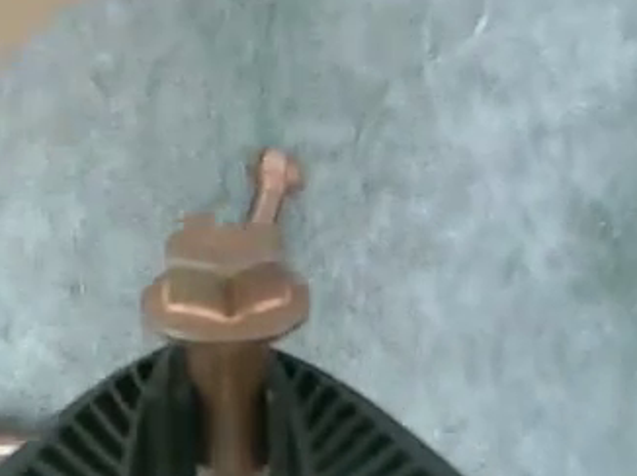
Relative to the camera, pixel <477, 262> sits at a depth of 0.309 m.
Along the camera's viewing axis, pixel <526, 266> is 0.311 m out.
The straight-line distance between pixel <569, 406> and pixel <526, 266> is 0.050 m.
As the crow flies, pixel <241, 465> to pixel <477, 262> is 0.204 m.
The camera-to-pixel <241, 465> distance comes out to 0.117 m.
